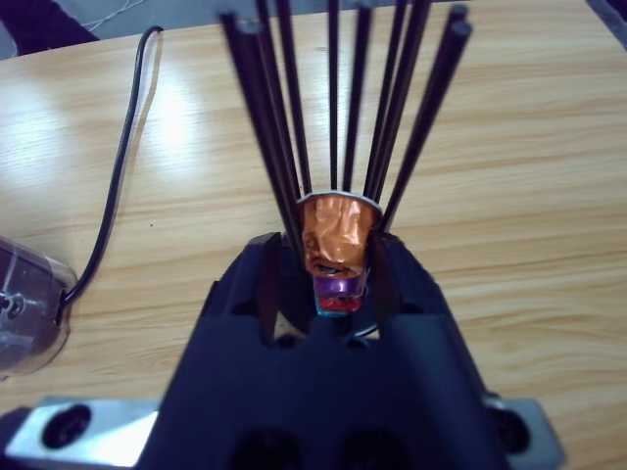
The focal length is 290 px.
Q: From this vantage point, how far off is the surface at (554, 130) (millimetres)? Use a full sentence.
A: The distance from the camera to the surface at (554, 130) is 292 millimetres.
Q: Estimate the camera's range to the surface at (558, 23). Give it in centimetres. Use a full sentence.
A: The z-distance from the camera to the surface at (558, 23) is 36.0 centimetres.
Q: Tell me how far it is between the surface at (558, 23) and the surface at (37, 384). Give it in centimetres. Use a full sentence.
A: The surface at (558, 23) and the surface at (37, 384) sit about 67.2 centimetres from each other.
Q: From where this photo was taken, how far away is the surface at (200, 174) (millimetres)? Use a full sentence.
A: Seen from the camera, the surface at (200, 174) lies at a depth of 285 millimetres.
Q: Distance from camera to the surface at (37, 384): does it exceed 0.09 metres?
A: Yes.
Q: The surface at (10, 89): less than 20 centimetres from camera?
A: No.
